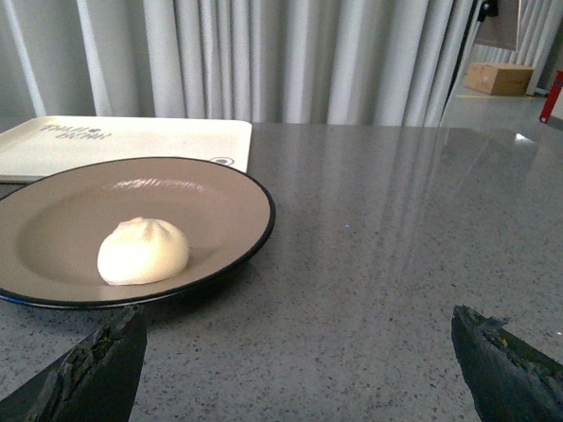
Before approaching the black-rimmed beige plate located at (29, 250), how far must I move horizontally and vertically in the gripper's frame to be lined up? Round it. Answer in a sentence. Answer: Move 18 centimeters to the left and 8 centimeters down.
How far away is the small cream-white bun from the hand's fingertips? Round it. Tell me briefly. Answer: 15 centimeters in a straight line.
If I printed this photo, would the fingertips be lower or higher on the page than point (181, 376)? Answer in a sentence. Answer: In the photo, the fingertips appear higher than point (181, 376).
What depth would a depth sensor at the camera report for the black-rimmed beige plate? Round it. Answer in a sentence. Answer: I'd say 27 centimeters.
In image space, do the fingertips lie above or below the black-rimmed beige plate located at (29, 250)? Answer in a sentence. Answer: The fingertips appear below the black-rimmed beige plate located at (29, 250) in the image.
